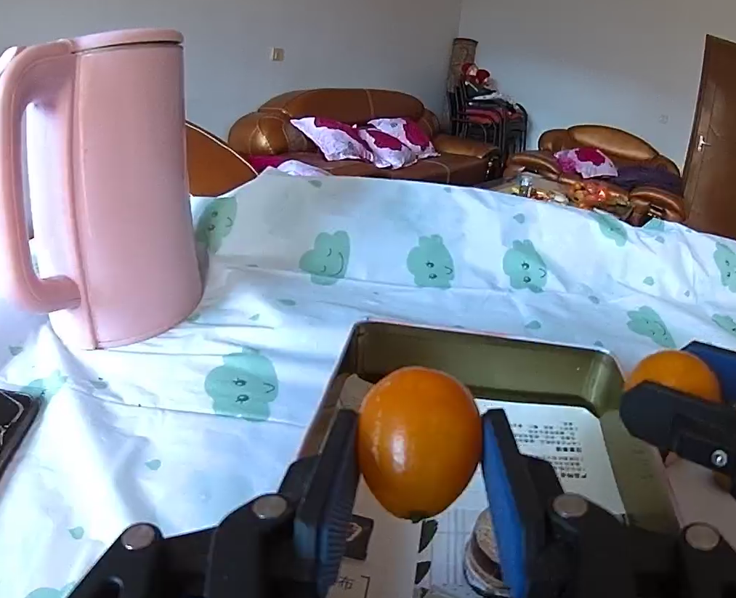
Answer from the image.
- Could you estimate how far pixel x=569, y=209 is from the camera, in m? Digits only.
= 0.44
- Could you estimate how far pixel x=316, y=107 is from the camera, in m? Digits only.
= 2.70
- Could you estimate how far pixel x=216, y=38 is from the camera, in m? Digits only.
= 2.19
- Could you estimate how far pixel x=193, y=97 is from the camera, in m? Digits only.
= 2.24
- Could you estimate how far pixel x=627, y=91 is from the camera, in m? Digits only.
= 3.39
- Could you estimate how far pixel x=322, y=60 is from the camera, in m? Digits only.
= 2.92
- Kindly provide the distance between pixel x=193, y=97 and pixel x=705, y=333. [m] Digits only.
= 2.62
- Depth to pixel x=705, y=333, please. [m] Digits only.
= 0.33
